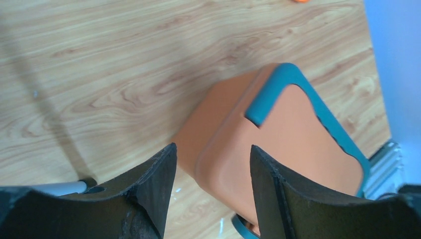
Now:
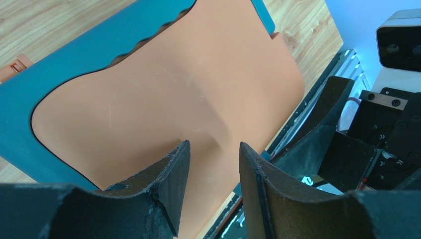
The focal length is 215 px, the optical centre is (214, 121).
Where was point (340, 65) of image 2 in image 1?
[383, 154]
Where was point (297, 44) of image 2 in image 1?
[354, 130]
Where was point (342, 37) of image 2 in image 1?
[391, 132]
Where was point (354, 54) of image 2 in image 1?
[398, 148]
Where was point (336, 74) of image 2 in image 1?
[379, 161]
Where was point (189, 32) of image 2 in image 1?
[325, 137]
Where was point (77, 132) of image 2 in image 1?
hidden
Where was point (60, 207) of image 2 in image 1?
on the gripper
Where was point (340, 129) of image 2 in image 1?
hidden
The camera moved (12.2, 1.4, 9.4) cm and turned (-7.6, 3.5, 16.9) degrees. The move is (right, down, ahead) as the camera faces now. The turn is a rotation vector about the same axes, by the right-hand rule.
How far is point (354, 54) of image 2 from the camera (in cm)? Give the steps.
Same point in image 1: (398, 148)
Lens distortion: small
With the camera's turn undone = (398, 148) rotated by (7.6, -3.5, -16.9) degrees = (374, 69)
Disparity in x = 374 − 354 = 20 px
Pixels from centre = 374 − 214 = 160 px
Depth = (focal length × move right − pixels from centre × move ahead) / disparity = (215 × 12.2 − 160 × 9.4) / 20 = (2623 − 1504) / 20 = 1119 / 20 = 56.0 cm
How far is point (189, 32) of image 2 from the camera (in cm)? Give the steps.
Same point in image 1: (325, 137)
Lens distortion: small
With the camera's turn undone = (325, 137) rotated by (7.6, -3.5, -16.9) degrees = (306, 78)
Disparity in x = 306 − 189 = 117 px
Pixels from centre = 306 − 214 = 92 px
Depth = (focal length × move right − pixels from centre × move ahead) / disparity = (215 × 12.2 − 92 × 9.4) / 117 = (2623 − 864.8) / 117 = 1758.2 / 117 = 15.0 cm
